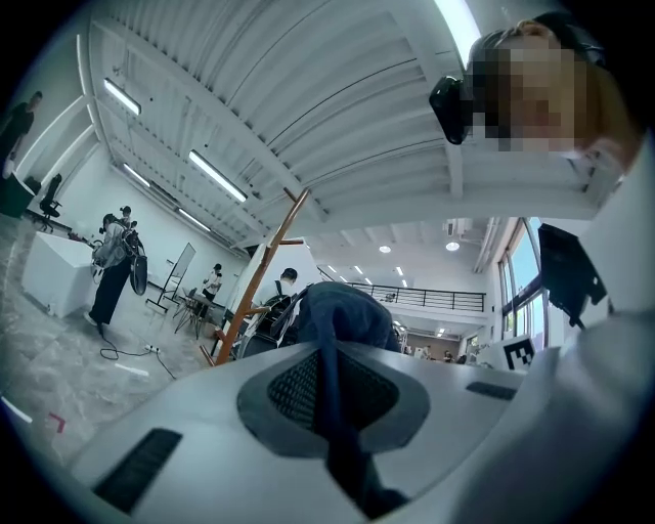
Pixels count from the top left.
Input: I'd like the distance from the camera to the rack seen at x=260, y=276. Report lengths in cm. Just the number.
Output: 53.9
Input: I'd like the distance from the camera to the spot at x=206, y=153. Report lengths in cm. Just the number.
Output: 200.7
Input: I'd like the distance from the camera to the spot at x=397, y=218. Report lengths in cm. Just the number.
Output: 197.0
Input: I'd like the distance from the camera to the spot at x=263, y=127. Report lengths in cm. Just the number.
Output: 152.0
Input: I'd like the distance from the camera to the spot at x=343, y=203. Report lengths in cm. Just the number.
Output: 242.6
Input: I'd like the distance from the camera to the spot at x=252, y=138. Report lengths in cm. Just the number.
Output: 159.6
